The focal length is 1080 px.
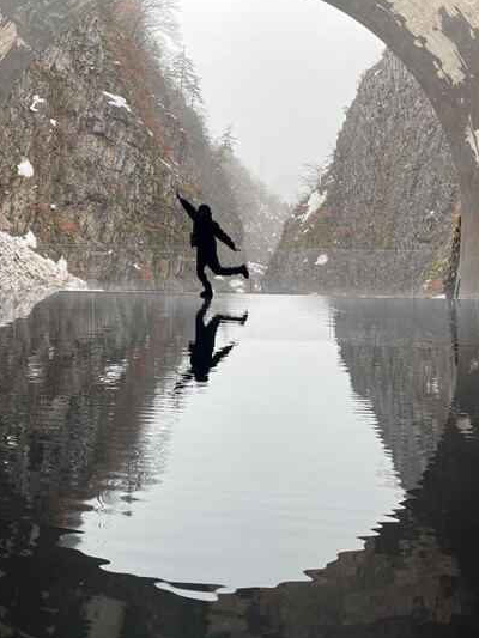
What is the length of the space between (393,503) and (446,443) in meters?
1.40

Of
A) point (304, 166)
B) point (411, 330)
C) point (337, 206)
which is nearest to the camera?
point (411, 330)

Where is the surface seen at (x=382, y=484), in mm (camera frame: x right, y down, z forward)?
(621, 716, 4771)

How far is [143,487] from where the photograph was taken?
4598mm

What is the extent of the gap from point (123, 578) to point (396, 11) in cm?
1413

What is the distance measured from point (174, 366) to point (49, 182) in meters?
30.8

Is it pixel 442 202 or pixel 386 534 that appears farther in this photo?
pixel 442 202

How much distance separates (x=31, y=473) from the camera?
15.7 feet

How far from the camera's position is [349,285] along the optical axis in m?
27.8

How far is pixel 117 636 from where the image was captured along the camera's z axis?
293 centimetres

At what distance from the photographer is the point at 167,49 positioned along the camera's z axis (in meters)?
66.0

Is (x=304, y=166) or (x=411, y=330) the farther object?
(x=304, y=166)

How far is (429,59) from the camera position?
1677cm

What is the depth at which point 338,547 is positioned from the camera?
3.79 m

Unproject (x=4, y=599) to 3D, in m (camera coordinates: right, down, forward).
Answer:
(-0.69, 0.82, 3.19)

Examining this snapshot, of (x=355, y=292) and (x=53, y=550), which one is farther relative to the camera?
(x=355, y=292)

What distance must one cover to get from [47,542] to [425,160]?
157 ft

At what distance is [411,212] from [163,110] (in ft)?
41.7

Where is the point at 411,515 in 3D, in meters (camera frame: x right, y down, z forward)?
(0.67, 0.76, 4.27)

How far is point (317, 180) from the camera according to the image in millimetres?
66187

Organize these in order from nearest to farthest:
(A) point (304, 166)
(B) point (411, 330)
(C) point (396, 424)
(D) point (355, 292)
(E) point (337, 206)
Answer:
(C) point (396, 424), (B) point (411, 330), (D) point (355, 292), (E) point (337, 206), (A) point (304, 166)

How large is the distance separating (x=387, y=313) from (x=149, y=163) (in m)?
25.0

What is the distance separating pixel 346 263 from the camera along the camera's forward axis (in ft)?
90.9
